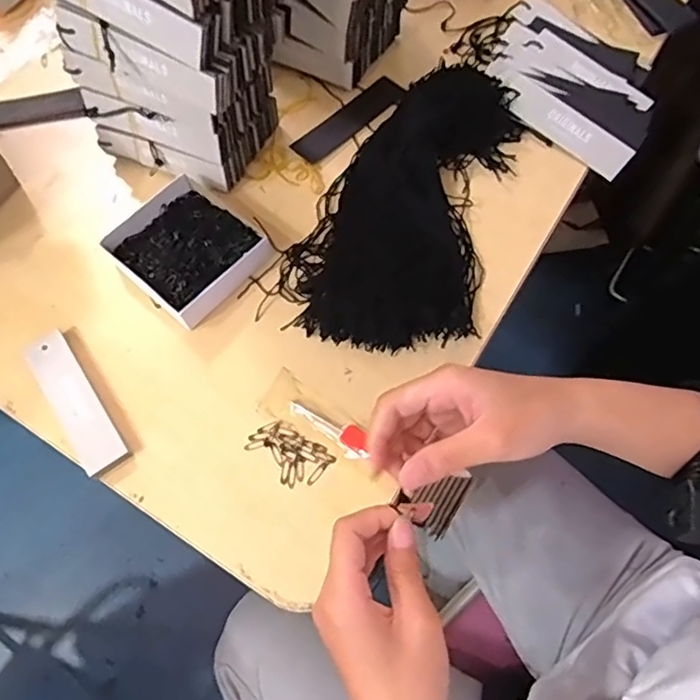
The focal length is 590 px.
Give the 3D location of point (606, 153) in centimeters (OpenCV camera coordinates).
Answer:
(22.3, -17.1, 51.8)

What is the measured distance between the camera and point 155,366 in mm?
468

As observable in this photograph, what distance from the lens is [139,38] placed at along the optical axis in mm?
408

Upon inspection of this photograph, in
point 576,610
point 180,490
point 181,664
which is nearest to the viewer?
point 180,490

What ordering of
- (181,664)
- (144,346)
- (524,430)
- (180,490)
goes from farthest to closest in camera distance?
(181,664) > (144,346) > (180,490) > (524,430)

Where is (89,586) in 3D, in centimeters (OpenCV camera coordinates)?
(-48.3, 43.8, 109.9)

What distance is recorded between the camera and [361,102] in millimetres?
571

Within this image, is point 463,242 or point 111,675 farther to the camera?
point 111,675

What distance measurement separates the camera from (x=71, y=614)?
3.548ft

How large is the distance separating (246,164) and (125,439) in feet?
0.87

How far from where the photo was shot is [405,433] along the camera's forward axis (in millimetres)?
371

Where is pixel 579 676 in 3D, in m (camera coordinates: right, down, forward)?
(0.174, 0.248, 0.450)

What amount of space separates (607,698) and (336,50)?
1.837ft

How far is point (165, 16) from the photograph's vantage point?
0.39m

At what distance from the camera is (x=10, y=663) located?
1.02m

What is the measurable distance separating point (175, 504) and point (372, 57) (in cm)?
45.4

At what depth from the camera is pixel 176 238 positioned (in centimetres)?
50.1

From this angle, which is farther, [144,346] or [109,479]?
[144,346]

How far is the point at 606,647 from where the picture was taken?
45.1 centimetres

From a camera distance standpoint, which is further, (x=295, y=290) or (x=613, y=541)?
(x=613, y=541)

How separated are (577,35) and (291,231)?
33.7cm

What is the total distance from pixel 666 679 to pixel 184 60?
0.50m
